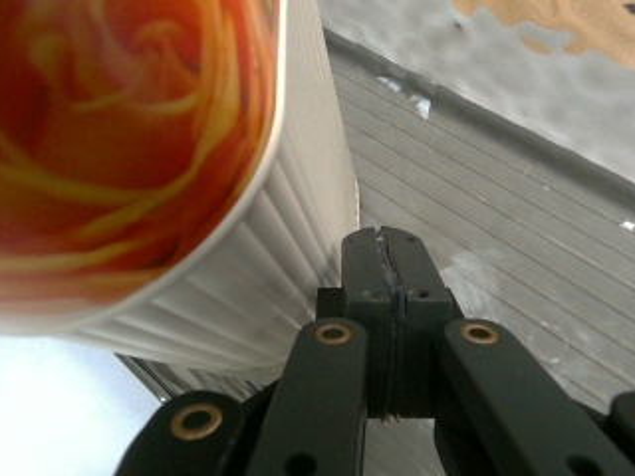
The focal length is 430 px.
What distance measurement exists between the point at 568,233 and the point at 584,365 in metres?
0.048

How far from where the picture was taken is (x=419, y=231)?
6.63 inches

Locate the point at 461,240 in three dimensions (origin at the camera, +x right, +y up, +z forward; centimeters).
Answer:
(5.6, -0.1, 16.4)

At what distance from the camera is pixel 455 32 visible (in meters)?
0.164

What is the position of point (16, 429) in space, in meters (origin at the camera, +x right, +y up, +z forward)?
(-0.114, -0.073, 0.169)

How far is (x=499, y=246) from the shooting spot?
16.0 centimetres

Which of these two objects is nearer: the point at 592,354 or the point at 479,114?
the point at 592,354

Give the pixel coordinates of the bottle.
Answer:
(120, 157)

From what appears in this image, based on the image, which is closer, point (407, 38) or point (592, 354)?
point (592, 354)

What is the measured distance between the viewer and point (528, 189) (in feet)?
0.545

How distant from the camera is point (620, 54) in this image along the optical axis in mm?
126

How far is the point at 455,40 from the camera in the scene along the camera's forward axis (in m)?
0.168

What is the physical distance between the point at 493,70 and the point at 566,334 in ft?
0.339

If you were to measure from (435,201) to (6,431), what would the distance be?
188 mm

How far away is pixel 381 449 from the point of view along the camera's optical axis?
144 mm

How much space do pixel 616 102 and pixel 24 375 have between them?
0.242m

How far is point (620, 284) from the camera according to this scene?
147 millimetres

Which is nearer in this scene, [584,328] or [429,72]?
[584,328]
